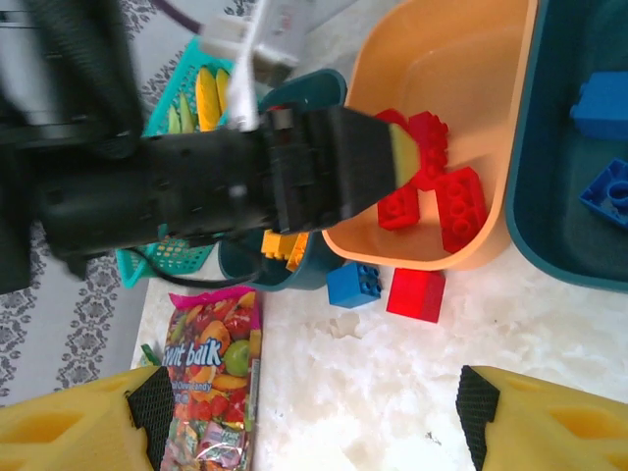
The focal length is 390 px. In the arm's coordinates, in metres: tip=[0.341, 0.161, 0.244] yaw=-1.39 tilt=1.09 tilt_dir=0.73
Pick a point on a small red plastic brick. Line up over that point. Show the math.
Small red plastic brick: at (417, 289)
Where the gripper would land: (570, 394)
Error right in the picture ≈ -0.082 m
Error up in the picture ≈ 0.079 m
Picture right, in the arm's axes = (cos(yaw), sin(yaw)) = (cos(-1.39), sin(-1.39)) = (0.180, -0.984)
Picture up, in the arm's axes = (-sin(yaw), cos(yaw)) = (0.984, 0.180)
Move = error right × picture right + error up × picture up = -0.082 × (0.180, -0.984) + 0.079 × (0.984, 0.180) = (0.063, 0.095) m
Target = tip + move = (0.341, 0.161) + (0.063, 0.095) = (0.404, 0.256) m
Length of the move = √(0.063² + 0.095²) = 0.114 m
Lined up before moving (within 0.02 m)? 0.114 ≥ 0.02, so no
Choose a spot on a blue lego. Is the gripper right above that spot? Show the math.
Blue lego: at (601, 113)
Where the gripper would land: (570, 394)
Error right in the picture ≈ 0.065 m
Error up in the picture ≈ 0.164 m
Picture right, in the arm's axes = (cos(yaw), sin(yaw)) = (cos(-1.39), sin(-1.39)) = (0.180, -0.984)
Picture up, in the arm's axes = (-sin(yaw), cos(yaw)) = (0.984, 0.180)
Move = error right × picture right + error up × picture up = 0.065 × (0.180, -0.984) + 0.164 × (0.984, 0.180) = (0.173, -0.034) m
Target = tip + move = (0.341, 0.161) + (0.173, -0.034) = (0.514, 0.127) m
Length of the move = √(0.173² + (-0.034)²) = 0.176 m
Lined up (within 0.02 m)? 0.176 ≥ 0.02, so no
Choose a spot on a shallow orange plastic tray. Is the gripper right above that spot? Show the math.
Shallow orange plastic tray: at (445, 58)
Where the gripper would land: (570, 394)
Error right in the picture ≈ -0.033 m
Error up in the picture ≈ 0.306 m
Picture right, in the arm's axes = (cos(yaw), sin(yaw)) = (cos(-1.39), sin(-1.39)) = (0.180, -0.984)
Picture up, in the arm's axes = (-sin(yaw), cos(yaw)) = (0.984, 0.180)
Move = error right × picture right + error up × picture up = -0.033 × (0.180, -0.984) + 0.306 × (0.984, 0.180) = (0.295, 0.088) m
Target = tip + move = (0.341, 0.161) + (0.295, 0.088) = (0.636, 0.249) m
Length of the move = √(0.295² + 0.088²) = 0.308 m
Lined up (within 0.02 m)? 0.308 ≥ 0.02, so no
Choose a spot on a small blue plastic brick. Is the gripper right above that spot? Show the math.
Small blue plastic brick: at (354, 287)
Where the gripper would land: (570, 394)
Error right in the picture ≈ -0.145 m
Error up in the picture ≈ 0.095 m
Picture right, in the arm's axes = (cos(yaw), sin(yaw)) = (cos(-1.39), sin(-1.39)) = (0.180, -0.984)
Picture up, in the arm's axes = (-sin(yaw), cos(yaw)) = (0.984, 0.180)
Move = error right × picture right + error up × picture up = -0.145 × (0.180, -0.984) + 0.095 × (0.984, 0.180) = (0.067, 0.160) m
Target = tip + move = (0.341, 0.161) + (0.067, 0.160) = (0.408, 0.321) m
Length of the move = √(0.067² + 0.160²) = 0.173 m
Lined up (within 0.02 m)? 0.173 ≥ 0.02, so no
